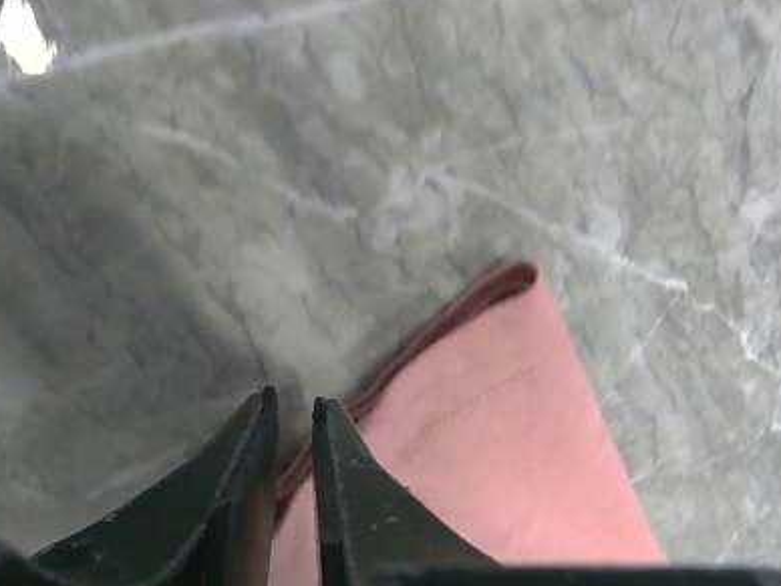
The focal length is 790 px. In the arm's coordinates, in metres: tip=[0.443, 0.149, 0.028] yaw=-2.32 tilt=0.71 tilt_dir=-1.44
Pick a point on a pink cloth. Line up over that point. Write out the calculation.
Pink cloth: pixel (486, 423)
Going straight down, the gripper lands at: (264, 385)
Offset right in the picture ≈ 0.052 m
Offset up in the picture ≈ -0.018 m
Picture right, in the arm's axes = (cos(yaw), sin(yaw)) = (cos(-2.32), sin(-2.32)) = (-0.681, -0.732)
Picture up, in the arm's axes = (-sin(yaw), cos(yaw)) = (0.732, -0.681)
Move = offset right · picture right + offset up · picture up = 0.052 · (-0.681, -0.732) + (-0.018) · (0.732, -0.681) = (-0.049, -0.026) m
Goal = tip + move = (0.443, 0.149) + (-0.049, -0.026) = (0.394, 0.123) m
Length of the move = √((-0.049)² + (-0.026)²) = 0.055 m
Lined up before the move (within 0.02 m)? 0.055 ≥ 0.02, so no
